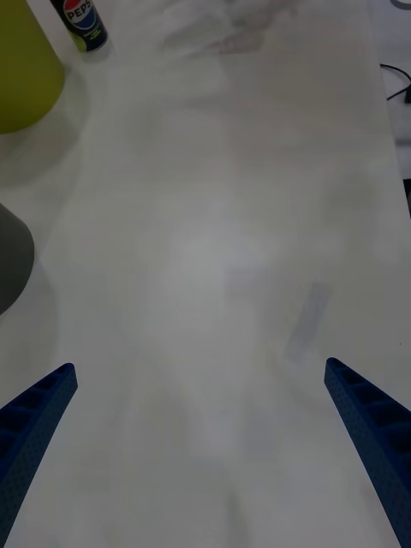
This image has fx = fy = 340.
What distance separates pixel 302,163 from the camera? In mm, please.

Roughly 390mm from the viewpoint.

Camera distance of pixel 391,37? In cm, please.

126.9cm.

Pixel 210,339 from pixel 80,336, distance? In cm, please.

My estimate is 14.9cm.

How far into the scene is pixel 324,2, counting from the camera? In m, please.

Maybe 0.463m.

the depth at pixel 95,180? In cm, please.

I'd say 44.6cm.

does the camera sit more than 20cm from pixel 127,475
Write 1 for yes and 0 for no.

1

